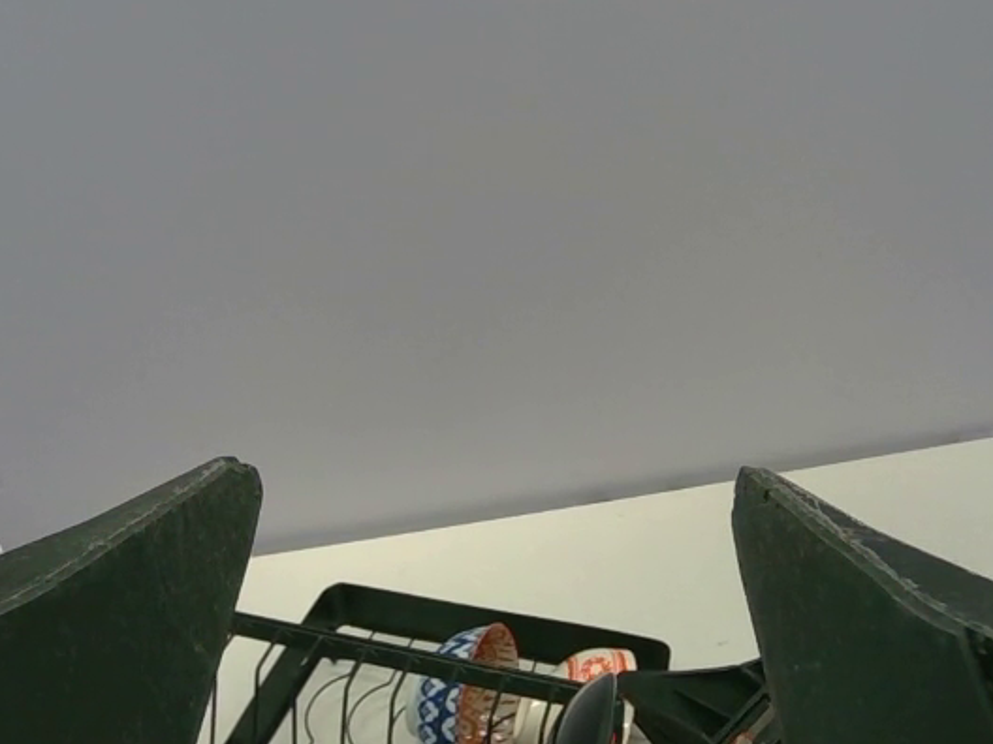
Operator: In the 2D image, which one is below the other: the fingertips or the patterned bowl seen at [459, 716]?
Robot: the patterned bowl seen at [459, 716]
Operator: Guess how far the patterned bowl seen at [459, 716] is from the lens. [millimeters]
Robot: 530
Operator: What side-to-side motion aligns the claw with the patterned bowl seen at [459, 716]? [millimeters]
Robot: left by 34
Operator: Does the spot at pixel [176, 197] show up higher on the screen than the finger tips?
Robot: yes
